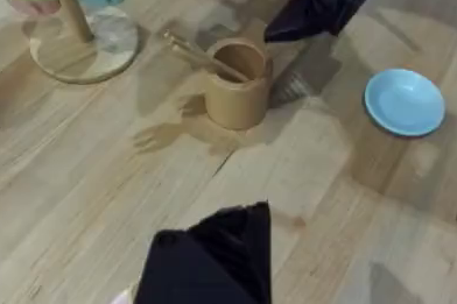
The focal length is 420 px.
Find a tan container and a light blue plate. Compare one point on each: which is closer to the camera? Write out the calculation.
Tan container: at (234, 98), depth ≈ 35.1 cm
Light blue plate: at (403, 98), depth ≈ 42.2 cm
Comparison: 35.1 < 42.2
Closer: tan container
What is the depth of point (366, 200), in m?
0.371
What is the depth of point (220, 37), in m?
0.441
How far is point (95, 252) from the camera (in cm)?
32.9
